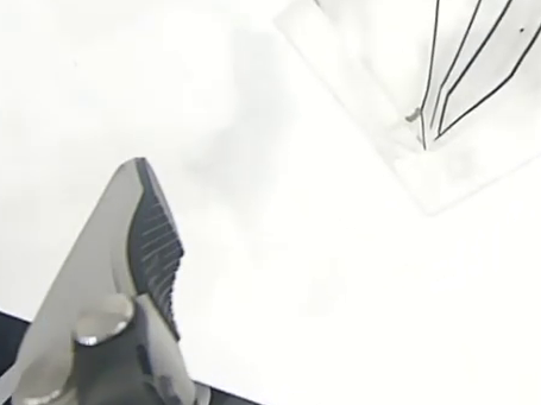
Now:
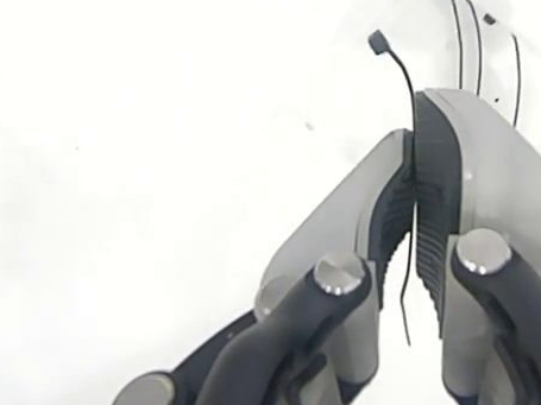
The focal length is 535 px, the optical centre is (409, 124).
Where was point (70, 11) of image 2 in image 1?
out of view
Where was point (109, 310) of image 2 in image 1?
[12, 141]
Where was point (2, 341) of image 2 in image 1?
out of view
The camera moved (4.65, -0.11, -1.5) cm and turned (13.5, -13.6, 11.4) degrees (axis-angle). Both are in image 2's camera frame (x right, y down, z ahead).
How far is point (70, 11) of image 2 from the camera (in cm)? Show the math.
Same point in image 1: out of view, so can't triangulate
Estimated depth ≈ 22.7 cm
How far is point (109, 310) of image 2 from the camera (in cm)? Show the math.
Same point in image 1: (12, 141)
Lens distortion: small
With the camera's turn undone = (12, 141) rotated by (-13.5, 13.6, -11.4) degrees = (190, 321)
Shift in x = 190 − 109 = 81 px
Pixels from centre = 190 − 409 = -219 px
Depth = (focal length × move right − pixels from centre × move ahead) ÷ shift = (535 × 4.65 − (-219) × (-1.5)) ÷ 81 = (2487.75 − 328.5) ÷ 81 = 2159.25 ÷ 81 = 26.7 cm
